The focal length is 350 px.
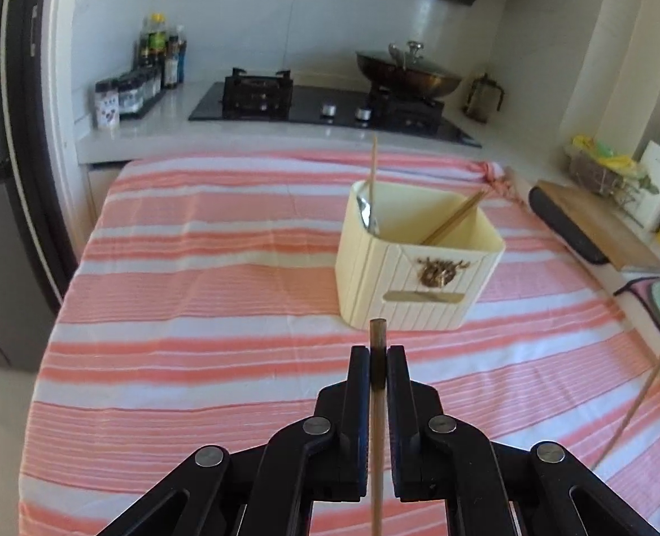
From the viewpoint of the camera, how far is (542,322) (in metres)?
0.430

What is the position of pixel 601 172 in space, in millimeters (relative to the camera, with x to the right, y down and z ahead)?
(749, -274, 732)

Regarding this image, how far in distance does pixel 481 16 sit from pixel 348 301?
4.194 feet

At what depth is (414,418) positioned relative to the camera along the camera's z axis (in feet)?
0.250

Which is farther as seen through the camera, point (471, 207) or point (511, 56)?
point (511, 56)

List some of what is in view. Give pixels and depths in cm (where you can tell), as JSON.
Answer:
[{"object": "lidded wok", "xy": [411, 72], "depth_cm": 75.8}, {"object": "cream utensil box", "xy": [417, 267], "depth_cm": 32.7}, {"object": "stove", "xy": [321, 109], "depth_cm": 77.5}, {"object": "pink striped cloth", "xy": [208, 346], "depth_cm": 33.8}, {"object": "dark-tipped chopstick", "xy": [376, 459]}]

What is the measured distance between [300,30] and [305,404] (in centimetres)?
114.0

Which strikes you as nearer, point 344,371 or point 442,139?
point 344,371

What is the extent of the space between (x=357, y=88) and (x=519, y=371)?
1.105 metres

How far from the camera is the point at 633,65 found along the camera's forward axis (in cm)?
62.0

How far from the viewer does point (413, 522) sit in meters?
0.226

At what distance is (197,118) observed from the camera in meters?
0.685

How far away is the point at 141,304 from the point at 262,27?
3.329ft

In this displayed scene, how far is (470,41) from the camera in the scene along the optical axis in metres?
1.046

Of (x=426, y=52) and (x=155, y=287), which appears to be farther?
(x=426, y=52)

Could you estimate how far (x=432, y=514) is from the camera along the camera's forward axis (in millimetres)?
232

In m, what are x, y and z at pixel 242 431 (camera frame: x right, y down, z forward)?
(-0.080, 0.142, 0.277)

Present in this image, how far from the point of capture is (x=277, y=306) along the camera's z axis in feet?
1.289
